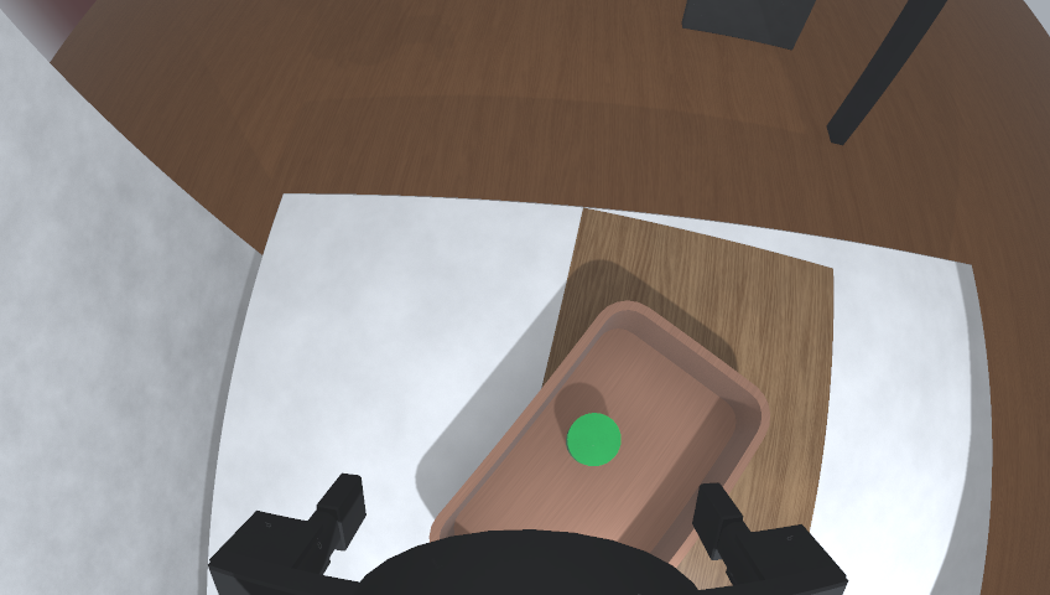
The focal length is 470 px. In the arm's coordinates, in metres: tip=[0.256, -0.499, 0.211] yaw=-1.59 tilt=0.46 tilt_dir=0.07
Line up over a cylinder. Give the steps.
Cylinder: at (593, 439)
Going straight down, the gripper lands at: (542, 471)
Error right in the image ≈ 0.036 m
Error up in the image ≈ 0.025 m
Image right, in the arm's axes = (cos(yaw), sin(yaw)) = (cos(-1.59), sin(-1.59)) = (-0.019, -1.000)
Image up, in the arm's axes = (-sin(yaw), cos(yaw)) = (1.000, -0.019)
Move = error right * image right + error up * image up = 0.036 * (-0.019, -1.000) + 0.025 * (1.000, -0.019) = (0.024, -0.036) m
Target = tip + move = (0.256, -0.499) + (0.024, -0.036) = (0.280, -0.535) m
Distance to move = sqrt(0.024^2 + (-0.036)^2) = 0.043 m
Lined up to begin with (within 0.02 m)? 0.043 >= 0.02, so no
